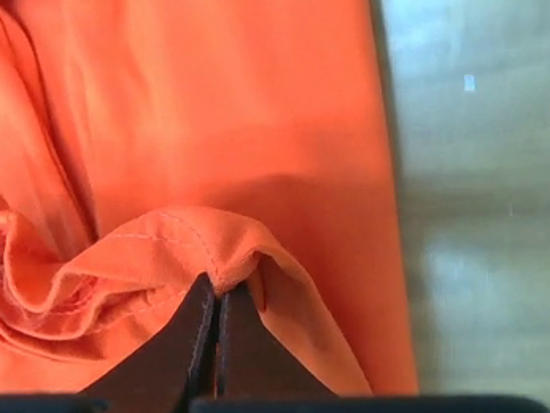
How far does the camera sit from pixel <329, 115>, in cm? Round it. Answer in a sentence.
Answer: From where the picture was taken, pixel <329, 115> is about 17 cm away.
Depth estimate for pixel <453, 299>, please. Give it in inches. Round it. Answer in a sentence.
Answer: In camera coordinates, pixel <453, 299> has a depth of 7 in.
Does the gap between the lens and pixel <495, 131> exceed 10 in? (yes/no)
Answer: no
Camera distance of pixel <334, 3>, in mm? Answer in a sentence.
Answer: From where the picture was taken, pixel <334, 3> is about 164 mm away.
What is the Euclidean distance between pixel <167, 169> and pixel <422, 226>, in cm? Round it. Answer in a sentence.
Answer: The real-world distance between pixel <167, 169> and pixel <422, 226> is approximately 8 cm.
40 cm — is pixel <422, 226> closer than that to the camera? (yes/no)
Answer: yes
